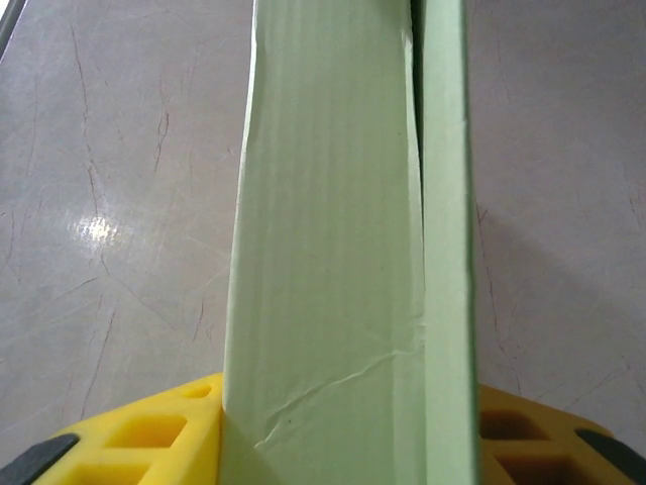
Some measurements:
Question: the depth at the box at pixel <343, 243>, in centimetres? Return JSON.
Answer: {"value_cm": 7.7}

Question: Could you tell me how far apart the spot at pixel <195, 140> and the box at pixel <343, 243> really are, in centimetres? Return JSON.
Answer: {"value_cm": 14.6}

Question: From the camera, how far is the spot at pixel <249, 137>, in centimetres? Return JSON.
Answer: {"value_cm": 8.3}

